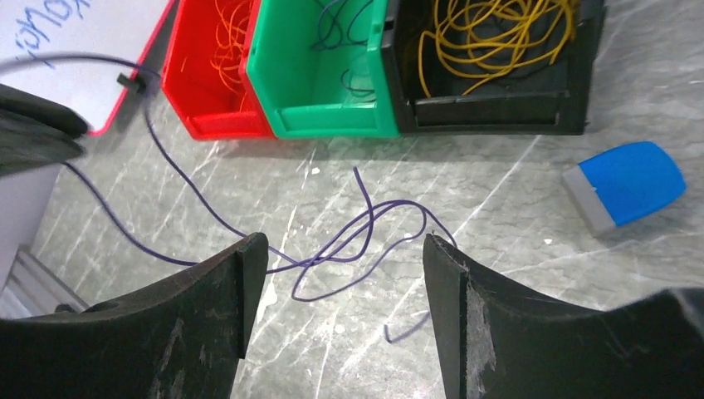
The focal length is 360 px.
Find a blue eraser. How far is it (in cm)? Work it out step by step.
Pixel: (622, 184)
Opposite edges: (609, 149), (640, 218)
Apparent size = √((640 − 609)² + (218 − 149)²) = 76 px
Actual size ≈ 4.3 cm
Distance = focal length × actual size ÷ apparent size = 360 × 4.3 ÷ 76 = 20.4 cm
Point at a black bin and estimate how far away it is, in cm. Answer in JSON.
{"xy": [534, 100], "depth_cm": 21.6}
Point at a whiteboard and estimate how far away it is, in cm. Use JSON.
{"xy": [101, 27], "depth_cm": 45.8}
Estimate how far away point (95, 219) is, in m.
0.51
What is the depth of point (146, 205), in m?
0.46
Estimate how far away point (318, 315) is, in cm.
30.8
